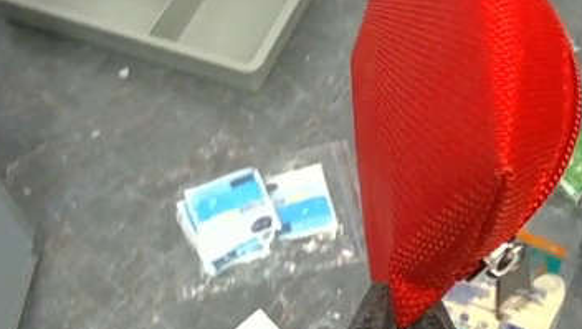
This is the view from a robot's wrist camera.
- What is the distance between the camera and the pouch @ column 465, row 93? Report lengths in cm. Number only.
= 10.3
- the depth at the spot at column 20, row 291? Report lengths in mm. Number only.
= 457
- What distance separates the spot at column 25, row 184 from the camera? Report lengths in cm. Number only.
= 52.2
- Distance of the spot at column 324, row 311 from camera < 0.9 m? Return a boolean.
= True
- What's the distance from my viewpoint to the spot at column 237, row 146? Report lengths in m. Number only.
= 0.516
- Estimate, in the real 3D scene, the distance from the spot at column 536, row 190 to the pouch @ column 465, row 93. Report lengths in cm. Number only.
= 1.8
